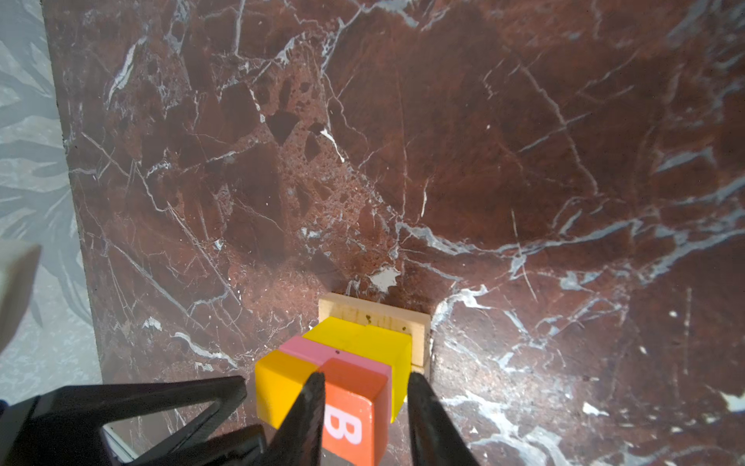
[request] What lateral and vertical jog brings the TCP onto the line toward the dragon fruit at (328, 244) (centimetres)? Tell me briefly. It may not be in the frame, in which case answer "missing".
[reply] missing
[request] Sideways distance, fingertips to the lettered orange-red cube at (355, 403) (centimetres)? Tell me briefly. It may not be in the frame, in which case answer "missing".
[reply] I'd say 0.2cm to the left.
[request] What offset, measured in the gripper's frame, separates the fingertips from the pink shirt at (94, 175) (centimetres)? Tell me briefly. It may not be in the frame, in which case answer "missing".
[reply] missing
